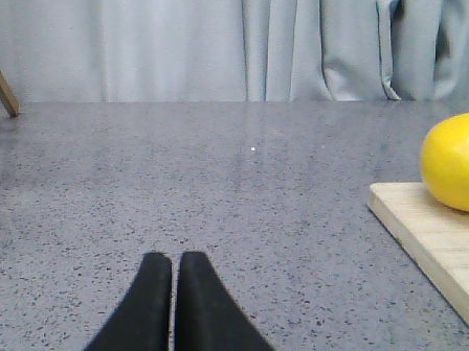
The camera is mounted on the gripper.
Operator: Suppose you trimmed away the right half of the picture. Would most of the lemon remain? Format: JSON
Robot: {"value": "no"}
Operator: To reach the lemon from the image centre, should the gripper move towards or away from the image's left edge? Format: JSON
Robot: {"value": "away from"}
